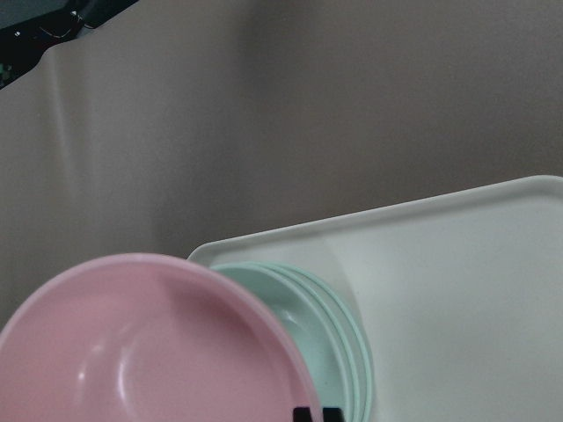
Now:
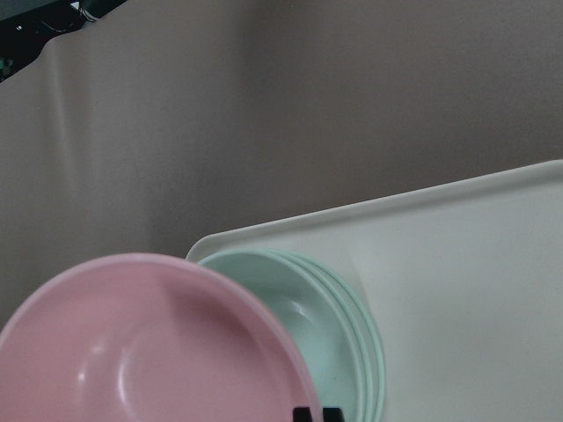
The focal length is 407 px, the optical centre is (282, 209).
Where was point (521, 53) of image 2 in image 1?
[505, 69]
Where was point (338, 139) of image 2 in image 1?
[329, 151]
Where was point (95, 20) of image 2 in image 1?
[92, 29]
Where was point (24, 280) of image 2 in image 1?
[27, 283]
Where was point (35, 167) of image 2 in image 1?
[37, 173]
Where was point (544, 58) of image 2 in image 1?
[528, 75]
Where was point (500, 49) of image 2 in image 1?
[485, 66]
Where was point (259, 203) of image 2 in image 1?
[254, 212]
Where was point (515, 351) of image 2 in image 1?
[498, 358]
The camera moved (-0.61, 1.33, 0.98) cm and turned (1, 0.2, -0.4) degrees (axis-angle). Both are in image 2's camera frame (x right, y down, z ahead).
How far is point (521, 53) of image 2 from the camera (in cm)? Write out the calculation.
Same point in image 1: (505, 69)
Lens distortion: small
With the camera's turn undone = (505, 69) rotated by (-1, -0.2, 0.4) degrees = (503, 79)
Disparity in y = 79 − 53 = 26 px
Pixels from centre = 79 − 209 = -130 px
Depth = (focal length × move down − pixels from centre × move ahead) / disparity = (407 × 1.33 − (-130) × 0.98) / 26 = (541.31 − (-127.4)) / 26 = 668.71 / 26 = 25.7 cm
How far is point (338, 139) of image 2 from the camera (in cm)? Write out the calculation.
Same point in image 1: (329, 151)
Lens distortion: small
With the camera's turn undone = (329, 151) rotated by (-1, -0.2, 0.4) degrees = (328, 159)
Disparity in y = 159 − 139 = 20 px
Pixels from centre = 159 − 209 = -50 px
Depth = (focal length × move down − pixels from centre × move ahead) / disparity = (407 × 1.33 − (-50) × 0.98) / 20 = (541.31 − (-49)) / 20 = 590.31 / 20 = 29.5 cm
